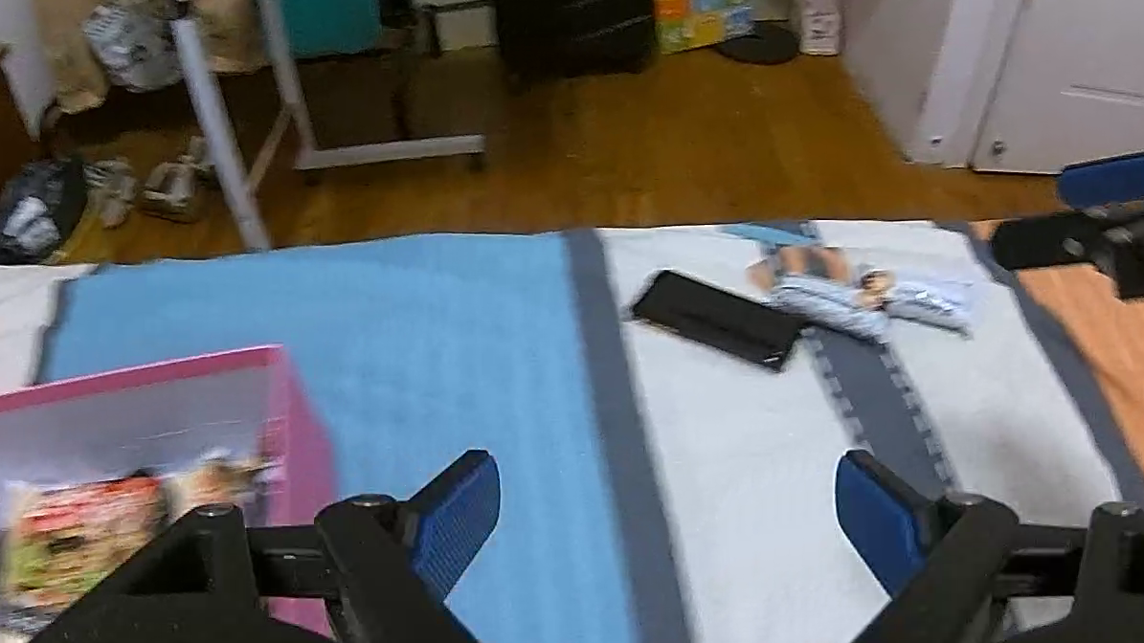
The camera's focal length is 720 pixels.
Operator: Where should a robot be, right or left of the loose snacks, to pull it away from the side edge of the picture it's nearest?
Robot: left
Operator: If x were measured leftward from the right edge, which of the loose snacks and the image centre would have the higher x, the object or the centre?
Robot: the centre
